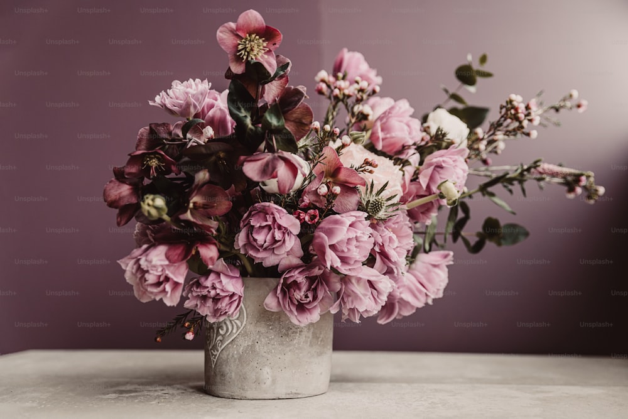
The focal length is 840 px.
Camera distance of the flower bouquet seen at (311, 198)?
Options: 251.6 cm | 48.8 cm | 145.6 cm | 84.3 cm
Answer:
84.3 cm
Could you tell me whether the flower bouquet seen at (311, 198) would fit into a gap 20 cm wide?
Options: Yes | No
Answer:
No
